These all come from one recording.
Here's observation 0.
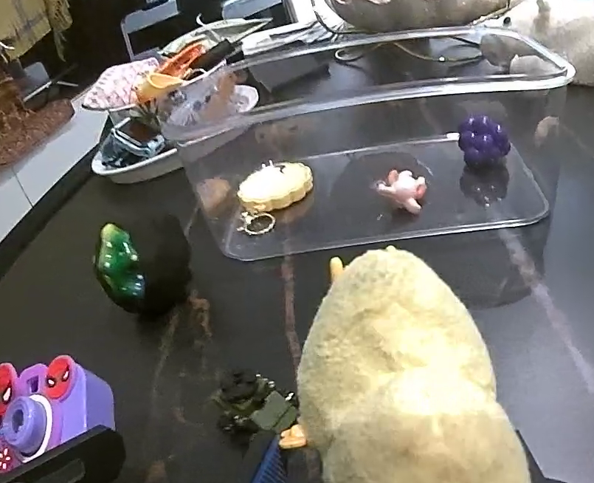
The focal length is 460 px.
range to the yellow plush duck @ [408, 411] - 8 centimetres
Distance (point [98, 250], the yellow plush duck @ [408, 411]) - 23 centimetres
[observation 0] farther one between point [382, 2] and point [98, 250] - point [382, 2]
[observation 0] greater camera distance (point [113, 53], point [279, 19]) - point [279, 19]
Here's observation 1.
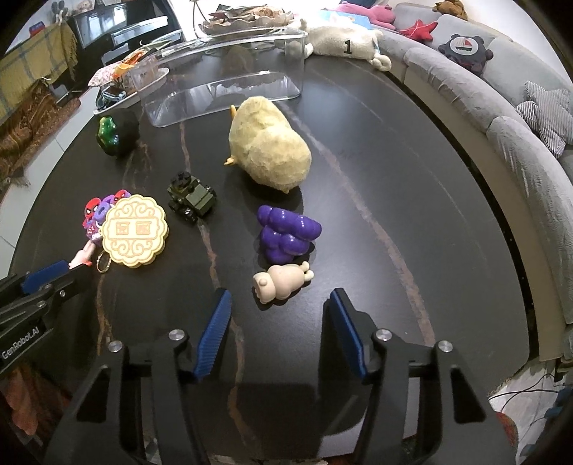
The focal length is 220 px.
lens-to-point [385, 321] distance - 12 centimetres
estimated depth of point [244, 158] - 16 centimetres
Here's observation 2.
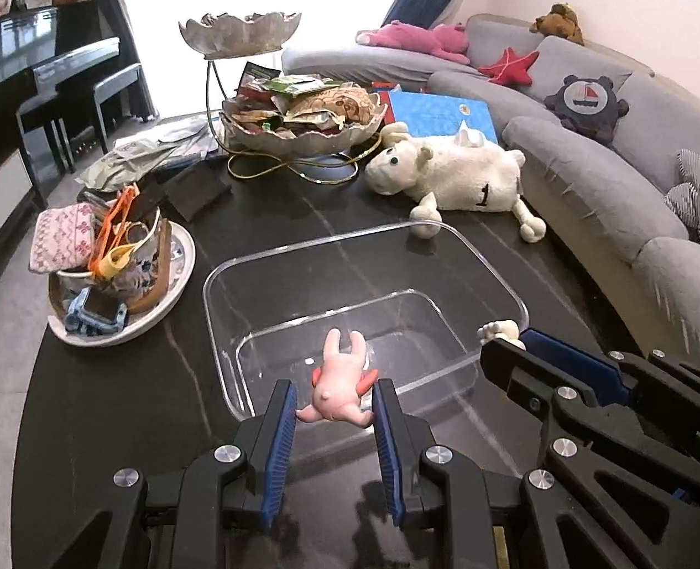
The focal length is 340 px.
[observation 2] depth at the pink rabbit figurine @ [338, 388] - 11 centimetres
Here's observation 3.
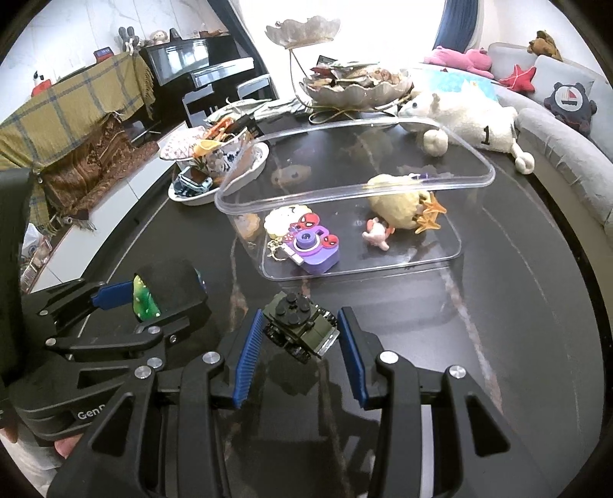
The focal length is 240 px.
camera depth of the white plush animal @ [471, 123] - 30 centimetres
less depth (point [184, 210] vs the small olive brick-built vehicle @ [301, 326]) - the small olive brick-built vehicle @ [301, 326]
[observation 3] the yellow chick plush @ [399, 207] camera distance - 21 centimetres
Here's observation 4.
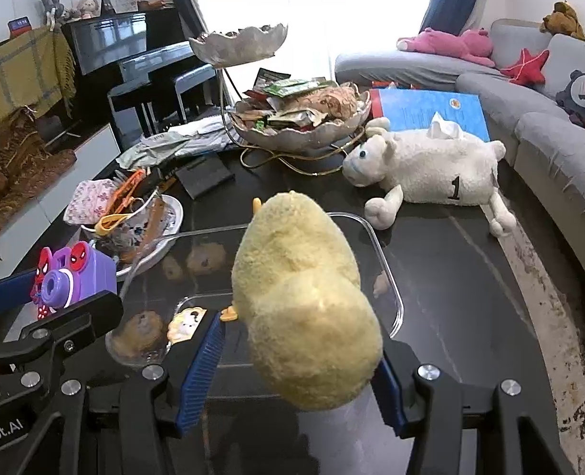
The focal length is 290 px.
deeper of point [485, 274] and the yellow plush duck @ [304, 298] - point [485, 274]
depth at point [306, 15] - 196 centimetres
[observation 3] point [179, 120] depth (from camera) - 139 centimetres
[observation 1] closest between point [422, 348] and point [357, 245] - point [422, 348]
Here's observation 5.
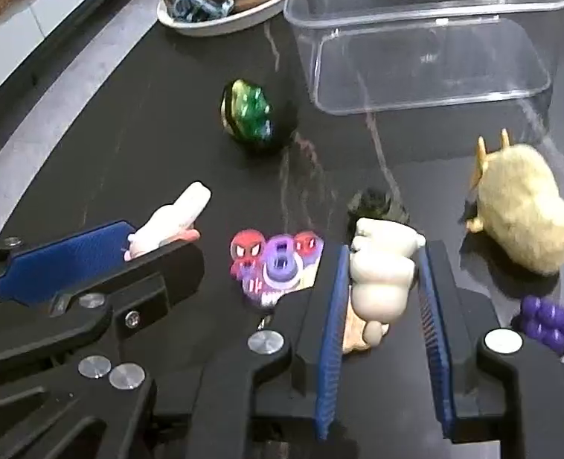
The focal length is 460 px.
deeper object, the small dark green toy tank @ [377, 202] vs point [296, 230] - point [296, 230]
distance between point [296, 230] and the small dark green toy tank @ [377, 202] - 7 centimetres
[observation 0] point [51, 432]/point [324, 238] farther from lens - point [324, 238]
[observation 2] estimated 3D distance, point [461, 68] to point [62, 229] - 213 centimetres
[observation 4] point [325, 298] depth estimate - 8 centimetres
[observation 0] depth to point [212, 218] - 28 centimetres
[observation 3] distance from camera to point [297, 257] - 21 centimetres
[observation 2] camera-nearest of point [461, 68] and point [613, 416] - point [613, 416]
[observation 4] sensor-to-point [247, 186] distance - 53 centimetres
